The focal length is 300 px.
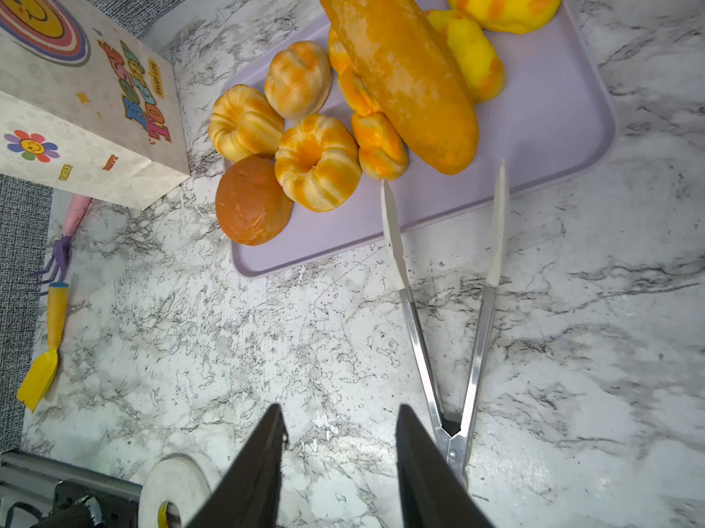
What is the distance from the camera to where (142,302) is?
0.430 metres

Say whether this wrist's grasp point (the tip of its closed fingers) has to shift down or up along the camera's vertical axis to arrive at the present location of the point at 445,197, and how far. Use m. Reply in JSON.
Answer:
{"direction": "up", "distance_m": 0.105}

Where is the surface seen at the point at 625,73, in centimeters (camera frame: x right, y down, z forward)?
(21.2, -14.0, 23.5)

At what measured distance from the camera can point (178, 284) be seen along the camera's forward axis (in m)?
0.404

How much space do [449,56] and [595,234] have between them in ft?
0.557

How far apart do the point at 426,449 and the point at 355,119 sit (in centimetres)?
27.4

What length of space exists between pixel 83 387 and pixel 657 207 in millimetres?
729

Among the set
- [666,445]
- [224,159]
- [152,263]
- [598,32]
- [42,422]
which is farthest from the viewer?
[42,422]

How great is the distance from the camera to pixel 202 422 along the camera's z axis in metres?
0.359

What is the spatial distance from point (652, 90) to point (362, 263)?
25.8 cm

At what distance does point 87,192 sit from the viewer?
0.382m

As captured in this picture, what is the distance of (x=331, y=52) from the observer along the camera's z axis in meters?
0.301

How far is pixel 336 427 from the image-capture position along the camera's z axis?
293 mm

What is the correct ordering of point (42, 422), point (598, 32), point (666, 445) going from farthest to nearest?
point (42, 422), point (598, 32), point (666, 445)

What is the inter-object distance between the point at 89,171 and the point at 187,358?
0.820 feet

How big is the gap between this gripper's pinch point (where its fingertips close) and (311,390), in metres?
0.228

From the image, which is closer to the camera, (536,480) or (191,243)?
(536,480)

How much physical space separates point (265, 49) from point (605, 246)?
0.436 meters

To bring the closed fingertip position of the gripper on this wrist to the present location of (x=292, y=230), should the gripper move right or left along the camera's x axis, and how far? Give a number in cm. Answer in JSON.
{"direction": "left", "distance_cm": 6.5}

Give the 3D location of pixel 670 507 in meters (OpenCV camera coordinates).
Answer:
(0.201, 0.145, 0.202)

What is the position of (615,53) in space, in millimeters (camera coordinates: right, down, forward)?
(209, -157, 238)

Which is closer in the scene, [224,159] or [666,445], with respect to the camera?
[666,445]

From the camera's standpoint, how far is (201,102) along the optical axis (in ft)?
1.413

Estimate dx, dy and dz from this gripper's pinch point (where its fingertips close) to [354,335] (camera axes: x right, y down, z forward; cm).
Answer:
(0.6, 1.9, 20.1)

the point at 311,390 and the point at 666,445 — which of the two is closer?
the point at 666,445

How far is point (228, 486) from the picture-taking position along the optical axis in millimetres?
64

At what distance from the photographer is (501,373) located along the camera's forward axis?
24.5 cm
